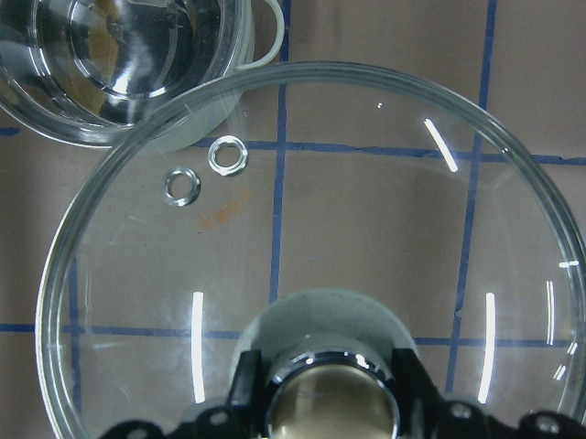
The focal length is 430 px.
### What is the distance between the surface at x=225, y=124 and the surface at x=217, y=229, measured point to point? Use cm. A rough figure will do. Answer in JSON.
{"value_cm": 12}

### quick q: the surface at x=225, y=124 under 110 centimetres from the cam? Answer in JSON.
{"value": true}

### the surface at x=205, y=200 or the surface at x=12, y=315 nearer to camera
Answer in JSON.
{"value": "surface at x=205, y=200"}

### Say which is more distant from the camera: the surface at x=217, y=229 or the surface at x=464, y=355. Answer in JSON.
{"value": "surface at x=464, y=355"}

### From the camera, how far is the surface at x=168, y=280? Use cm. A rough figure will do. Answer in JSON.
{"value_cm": 47}

